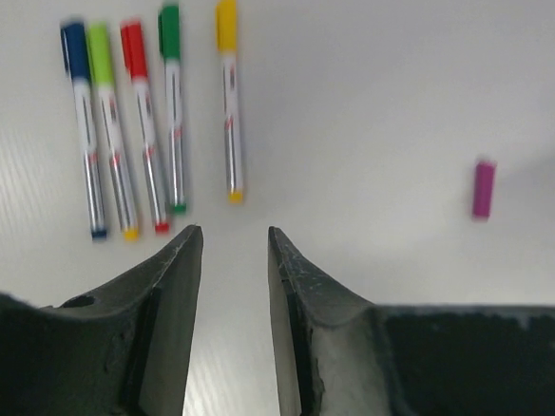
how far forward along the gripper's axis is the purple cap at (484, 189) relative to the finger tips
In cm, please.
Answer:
9.5 cm
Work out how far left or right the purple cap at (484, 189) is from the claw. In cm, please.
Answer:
Right by 16.9 cm
